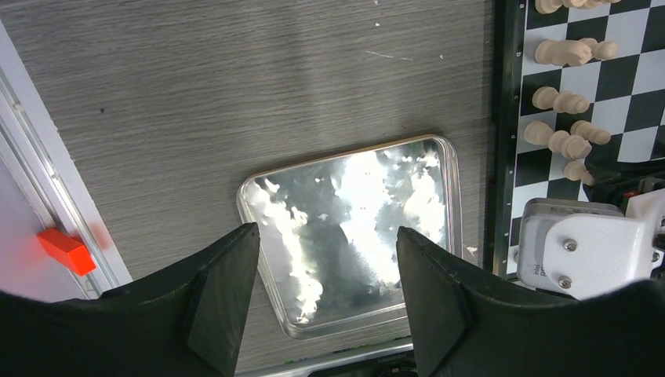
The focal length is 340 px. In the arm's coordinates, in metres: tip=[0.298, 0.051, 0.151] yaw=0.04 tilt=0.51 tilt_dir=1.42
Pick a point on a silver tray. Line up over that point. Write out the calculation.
Silver tray: at (331, 204)
Spot straight below the gripper: (309, 150)
Offset right in the image ≈ 0.017 m
Offset up in the image ≈ -0.049 m
Image right, in the arm's axes = (cos(yaw), sin(yaw)) = (cos(0.04), sin(0.04)) = (0.999, 0.040)
Image up, in the arm's axes = (-sin(yaw), cos(yaw)) = (-0.040, 0.999)
Move = offset right × image right + offset up × image up = 0.017 × (0.999, 0.040) + (-0.049) × (-0.040, 0.999) = (0.019, -0.048) m
Goal = tip + move = (0.298, 0.051) + (0.019, -0.048) = (0.317, 0.003) m
Distance to move = √(0.019² + (-0.048)²) = 0.052 m
Lined up before the move (within 0.02 m)? 0.052 ≥ 0.02, so no
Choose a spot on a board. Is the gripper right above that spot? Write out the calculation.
Board: at (619, 82)
Spot straight below the gripper: (309, 150)
Offset right in the image ≈ 0.246 m
Offset up in the image ≈ 0.053 m
Image right, in the arm's axes = (cos(yaw), sin(yaw)) = (cos(0.04), sin(0.04)) = (0.999, 0.040)
Image up, in the arm's axes = (-sin(yaw), cos(yaw)) = (-0.040, 0.999)
Move = offset right × image right + offset up × image up = 0.246 × (0.999, 0.040) + 0.053 × (-0.040, 0.999) = (0.244, 0.063) m
Goal = tip + move = (0.298, 0.051) + (0.244, 0.063) = (0.542, 0.114) m
Distance to move = √(0.244² + 0.063²) = 0.252 m
Lined up (within 0.02 m)? 0.252 ≥ 0.02, so no
